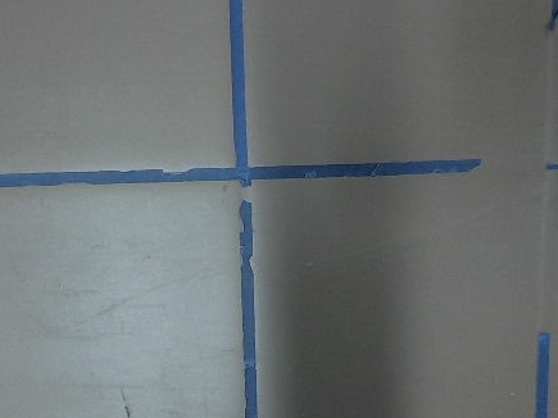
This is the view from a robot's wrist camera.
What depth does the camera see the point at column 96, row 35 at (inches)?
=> around 17.8 in
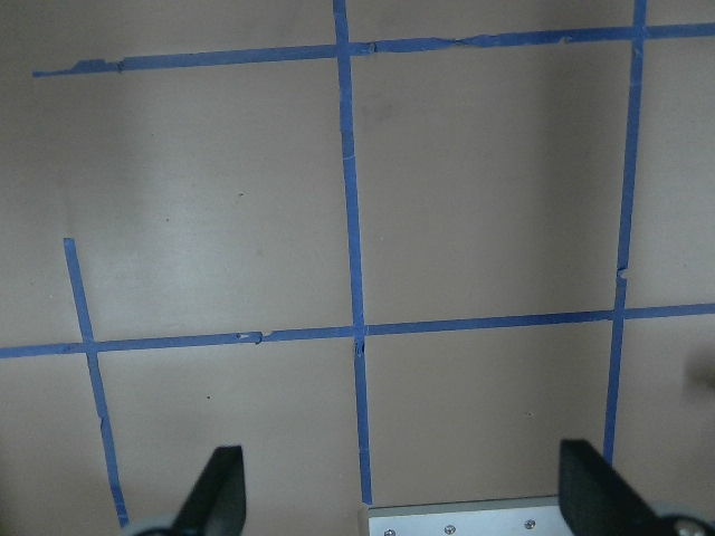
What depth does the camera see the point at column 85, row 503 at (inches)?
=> around 20.4 in
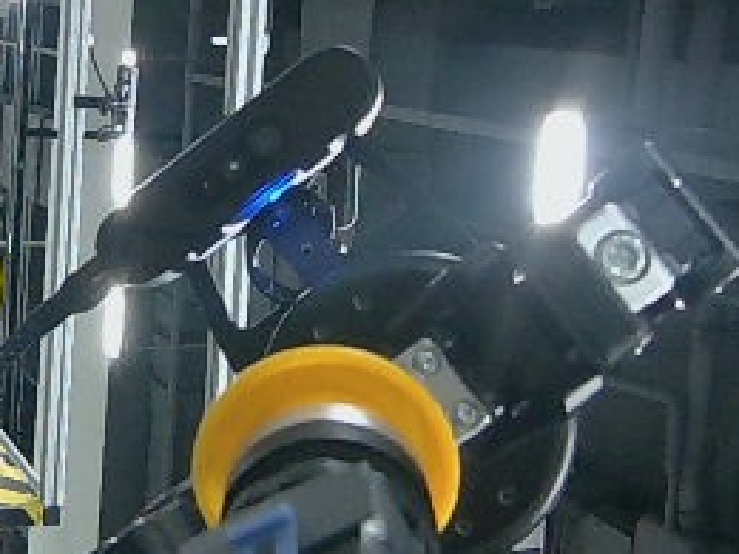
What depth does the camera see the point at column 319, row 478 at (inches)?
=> around 6.3 in
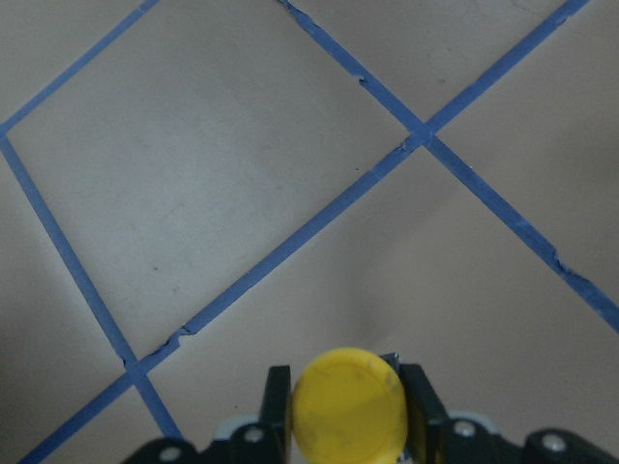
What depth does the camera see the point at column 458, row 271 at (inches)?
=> around 10.3 in
